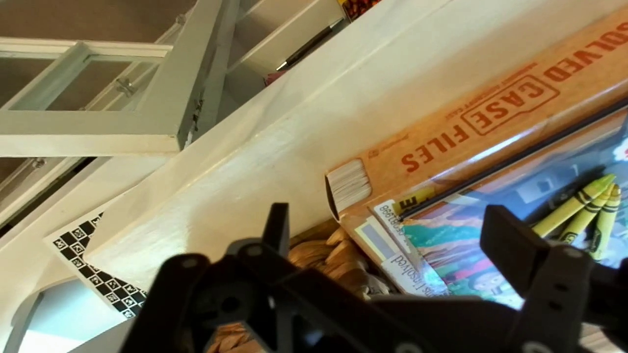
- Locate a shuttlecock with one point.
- This photo doesn't show any shuttlecock.
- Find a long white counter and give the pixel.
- 274,171
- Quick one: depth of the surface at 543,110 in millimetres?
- ~201mm
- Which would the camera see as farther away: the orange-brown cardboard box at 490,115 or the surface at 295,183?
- the surface at 295,183
